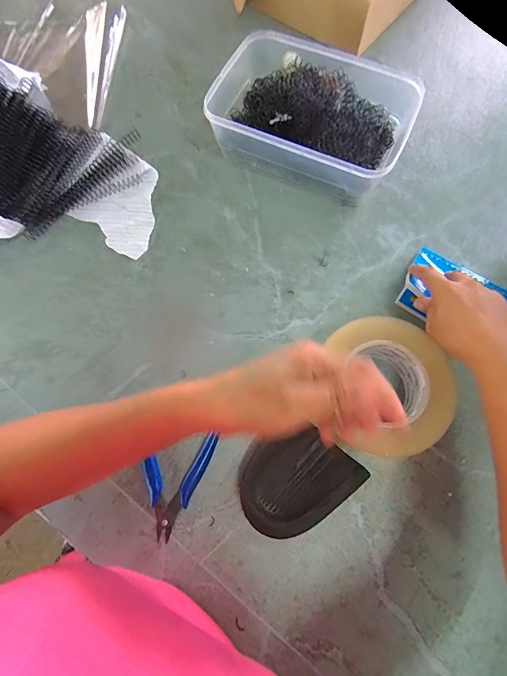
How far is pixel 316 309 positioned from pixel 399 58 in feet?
1.42

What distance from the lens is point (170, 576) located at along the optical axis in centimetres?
33.2

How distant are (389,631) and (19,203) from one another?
604 millimetres

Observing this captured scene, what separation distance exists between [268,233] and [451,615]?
1.400ft

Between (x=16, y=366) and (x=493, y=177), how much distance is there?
0.63 metres

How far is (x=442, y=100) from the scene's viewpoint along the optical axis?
1.663ft

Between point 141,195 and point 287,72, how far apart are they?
243 mm

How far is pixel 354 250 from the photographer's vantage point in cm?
43.2

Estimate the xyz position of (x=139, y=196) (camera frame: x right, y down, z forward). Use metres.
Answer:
(-0.147, -0.182, 0.458)

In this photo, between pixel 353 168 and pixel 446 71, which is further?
pixel 446 71

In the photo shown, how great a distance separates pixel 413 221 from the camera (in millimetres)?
444

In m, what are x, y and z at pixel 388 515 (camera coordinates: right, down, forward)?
(0.130, 0.171, 0.341)

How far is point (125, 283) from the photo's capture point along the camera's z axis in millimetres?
421

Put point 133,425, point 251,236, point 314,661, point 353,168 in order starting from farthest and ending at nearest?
point 251,236, point 353,168, point 314,661, point 133,425

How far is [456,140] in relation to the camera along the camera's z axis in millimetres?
486

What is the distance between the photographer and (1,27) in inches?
22.64

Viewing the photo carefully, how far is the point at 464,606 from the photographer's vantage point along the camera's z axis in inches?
12.53

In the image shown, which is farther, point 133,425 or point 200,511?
point 200,511

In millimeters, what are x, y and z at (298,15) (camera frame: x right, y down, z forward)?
(67, -485, 534)

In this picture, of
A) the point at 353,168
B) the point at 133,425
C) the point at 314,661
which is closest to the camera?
the point at 133,425

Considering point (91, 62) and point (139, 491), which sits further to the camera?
point (91, 62)

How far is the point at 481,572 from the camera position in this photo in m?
0.32

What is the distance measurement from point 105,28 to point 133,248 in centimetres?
40.1
